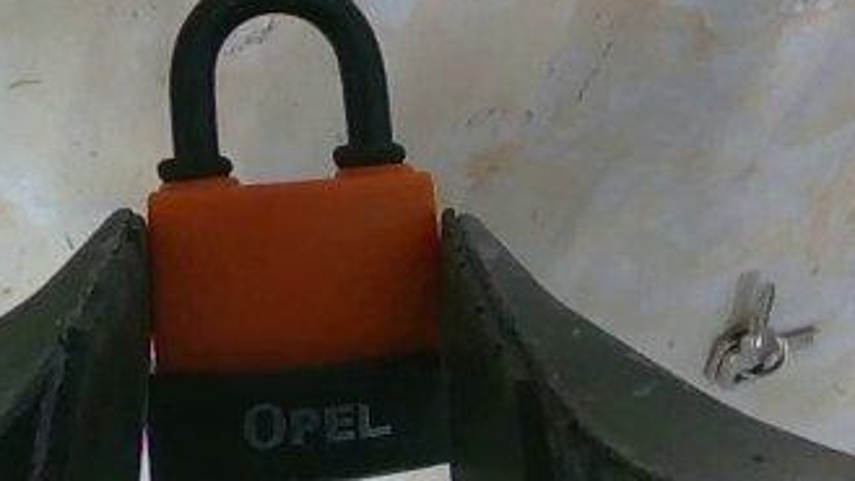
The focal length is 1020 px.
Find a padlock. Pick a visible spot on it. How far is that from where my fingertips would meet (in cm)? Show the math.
Where the fingertips would meet: at (300, 239), depth ≈ 14.9 cm
Padlock: at (300, 287), depth ≈ 14.2 cm
Forward = object depth - fingertip depth = 14.2 - 14.9 = -0.7 cm
Right of the fingertips ≈ 0.0 cm
Down from the fingertips ≈ 0.6 cm
Straight-line distance = √(forward² + right² + down²) = √((-0.7)² + 0.0² + 0.6²) = 0.9 cm
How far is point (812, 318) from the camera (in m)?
0.320
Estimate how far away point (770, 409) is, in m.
0.339
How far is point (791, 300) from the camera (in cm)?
31.3
